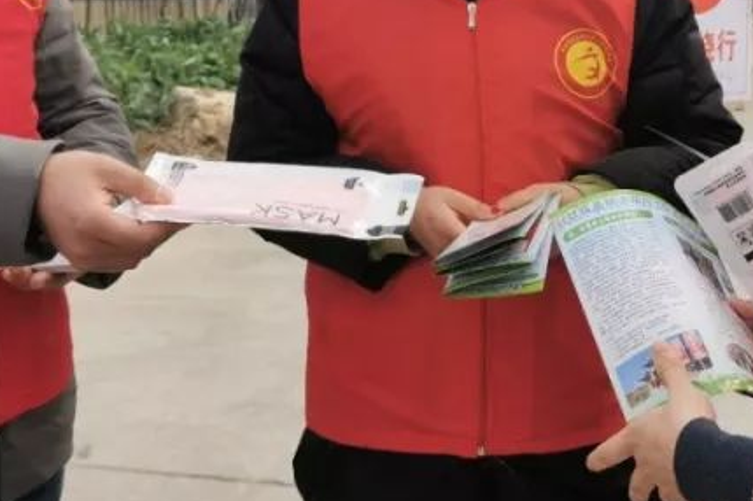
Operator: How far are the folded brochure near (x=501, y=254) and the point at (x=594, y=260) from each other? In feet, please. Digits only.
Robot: 0.3
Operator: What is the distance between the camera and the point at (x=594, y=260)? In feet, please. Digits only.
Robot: 3.7
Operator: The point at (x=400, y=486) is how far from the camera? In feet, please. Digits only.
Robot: 4.4
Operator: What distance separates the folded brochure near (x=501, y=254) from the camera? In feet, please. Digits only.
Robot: 4.0
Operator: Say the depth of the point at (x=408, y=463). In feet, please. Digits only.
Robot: 4.4
